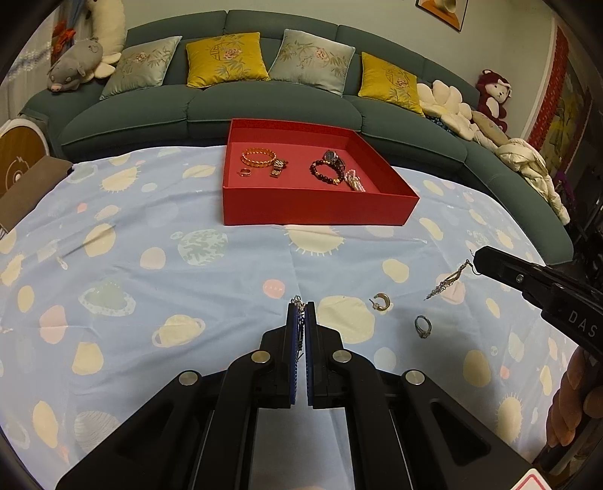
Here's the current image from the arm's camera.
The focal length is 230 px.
The scene depth at the point at 428,96 is 1131 mm.
Given the point at 392,124 and the point at 243,121, the farther one from the lens is the point at 392,124.
In camera coordinates, the point at 404,219 has a depth of 300 mm.
Looking at the point at 476,200 and the point at 448,206, the camera sits closer to the point at 448,206.
The z-distance from the camera to the point at 217,219 is 248 mm.
